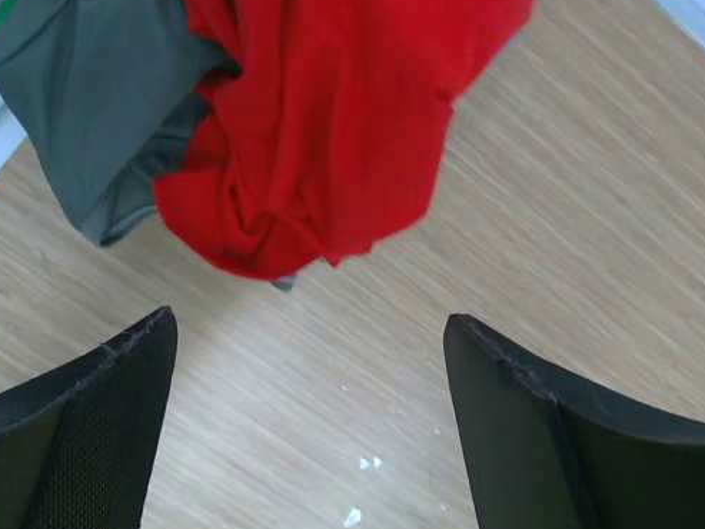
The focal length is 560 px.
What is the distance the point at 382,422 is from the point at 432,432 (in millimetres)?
41

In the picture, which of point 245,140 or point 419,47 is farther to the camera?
point 245,140

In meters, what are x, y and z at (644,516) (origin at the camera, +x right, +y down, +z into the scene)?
(0.032, 0.028, 0.063)

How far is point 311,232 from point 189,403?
0.539ft

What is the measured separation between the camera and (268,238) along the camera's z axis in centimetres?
31.6

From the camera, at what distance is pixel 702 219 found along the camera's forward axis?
1.581 ft

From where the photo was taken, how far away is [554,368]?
0.107 m

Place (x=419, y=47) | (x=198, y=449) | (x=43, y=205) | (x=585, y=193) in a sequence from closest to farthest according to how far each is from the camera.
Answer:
(x=419, y=47) < (x=43, y=205) < (x=198, y=449) < (x=585, y=193)

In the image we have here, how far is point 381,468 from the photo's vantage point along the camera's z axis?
424mm

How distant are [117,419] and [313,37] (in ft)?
0.506

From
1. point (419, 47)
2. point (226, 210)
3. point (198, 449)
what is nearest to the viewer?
point (419, 47)

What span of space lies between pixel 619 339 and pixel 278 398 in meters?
0.281

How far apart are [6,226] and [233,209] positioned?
0.589 ft

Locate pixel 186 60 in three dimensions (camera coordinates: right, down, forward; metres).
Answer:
(-0.077, -0.094, 0.254)

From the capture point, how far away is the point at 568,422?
0.268ft

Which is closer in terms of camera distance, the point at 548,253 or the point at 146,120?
the point at 146,120

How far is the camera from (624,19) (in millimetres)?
461

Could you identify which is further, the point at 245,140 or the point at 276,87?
the point at 245,140

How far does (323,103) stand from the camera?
226mm

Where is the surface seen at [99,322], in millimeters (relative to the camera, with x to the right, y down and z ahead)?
(-173, 40, 376)

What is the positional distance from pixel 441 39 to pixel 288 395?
282 mm

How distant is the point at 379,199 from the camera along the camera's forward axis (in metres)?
0.250

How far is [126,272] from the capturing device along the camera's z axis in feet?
1.244
